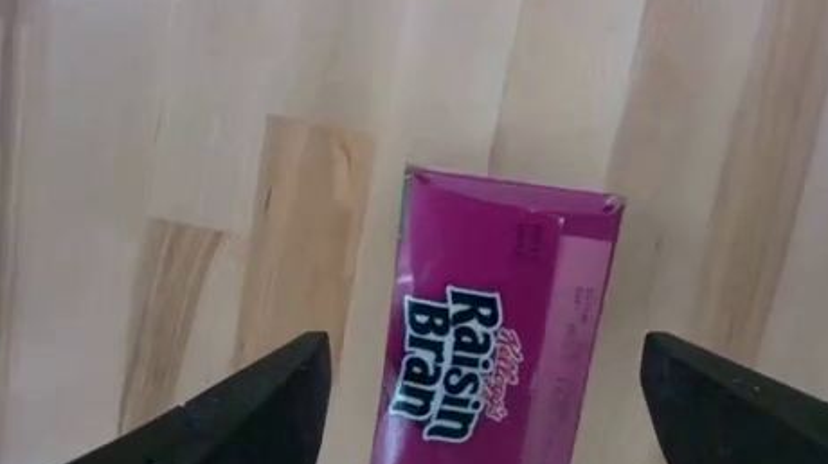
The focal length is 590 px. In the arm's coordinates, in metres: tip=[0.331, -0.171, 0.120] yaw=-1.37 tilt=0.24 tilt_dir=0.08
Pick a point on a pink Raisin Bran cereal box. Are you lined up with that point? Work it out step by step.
Pink Raisin Bran cereal box: at (504, 241)
Going straight down, the gripper lands at: (487, 353)
Gap right in the picture ≈ 0.003 m
Gap up in the picture ≈ 0.022 m
Picture right, in the arm's axes = (cos(yaw), sin(yaw)) = (cos(-1.37), sin(-1.37)) = (0.199, -0.980)
Picture up, in the arm's axes = (-sin(yaw), cos(yaw)) = (0.980, 0.199)
Move = gap right × picture right + gap up × picture up = 0.003 × (0.199, -0.980) + 0.022 × (0.980, 0.199) = (0.022, 0.001) m
New position = tip + move = (0.331, -0.171) + (0.022, 0.001) = (0.353, -0.170) m
Distance to move = √(0.022² + 0.001²) = 0.022 m
Lined up (within 0.02 m)? 0.022 ≥ 0.02, so no
